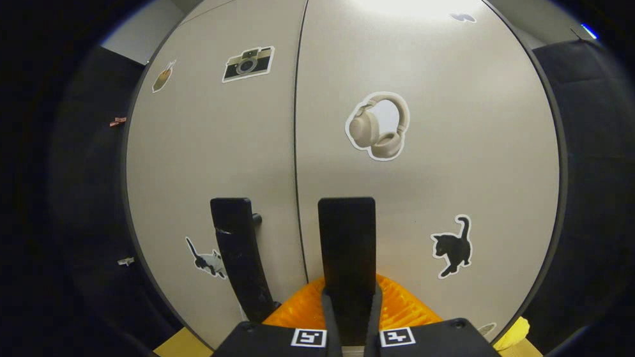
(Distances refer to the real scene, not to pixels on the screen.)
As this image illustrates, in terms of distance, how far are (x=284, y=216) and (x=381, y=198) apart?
71 millimetres

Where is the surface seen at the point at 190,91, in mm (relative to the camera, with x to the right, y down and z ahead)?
(-139, -103, 168)

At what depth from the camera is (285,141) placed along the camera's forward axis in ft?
0.478

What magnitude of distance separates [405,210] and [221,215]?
121 millimetres

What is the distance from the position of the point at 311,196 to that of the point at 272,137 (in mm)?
57

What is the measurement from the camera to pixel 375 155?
0.133 metres

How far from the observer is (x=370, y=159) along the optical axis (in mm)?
134

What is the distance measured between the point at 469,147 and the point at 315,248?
142mm

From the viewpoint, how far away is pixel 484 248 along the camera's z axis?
11.5 centimetres

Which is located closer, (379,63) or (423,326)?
(423,326)

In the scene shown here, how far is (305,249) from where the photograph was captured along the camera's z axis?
5.68 inches

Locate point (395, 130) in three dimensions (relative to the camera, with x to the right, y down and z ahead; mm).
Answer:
(53, -38, 130)

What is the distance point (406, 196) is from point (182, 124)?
0.217 meters

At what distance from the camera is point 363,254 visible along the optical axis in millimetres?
101

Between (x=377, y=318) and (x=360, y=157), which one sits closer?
(x=377, y=318)

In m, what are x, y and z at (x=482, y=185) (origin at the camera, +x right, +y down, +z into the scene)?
(0.122, 0.005, 0.116)

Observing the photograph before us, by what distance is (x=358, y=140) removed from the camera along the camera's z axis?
0.135m

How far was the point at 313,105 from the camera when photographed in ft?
0.463

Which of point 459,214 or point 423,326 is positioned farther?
point 459,214

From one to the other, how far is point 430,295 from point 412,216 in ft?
0.284

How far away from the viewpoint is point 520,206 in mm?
106
